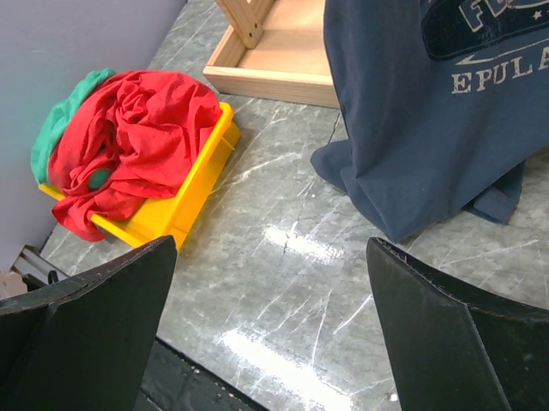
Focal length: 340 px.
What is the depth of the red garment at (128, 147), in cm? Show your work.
Real span: about 30.4 cm
Opposite edges: (79, 235), (171, 73)
Apparent span = sqrt((171 - 79)^2 + (235 - 73)^2) = 186 px
Depth = focal length * real span / apparent span = 340 * 30.4 / 186 = 55.6 cm
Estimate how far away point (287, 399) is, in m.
0.37
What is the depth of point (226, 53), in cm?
58.8
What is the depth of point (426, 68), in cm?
29.5
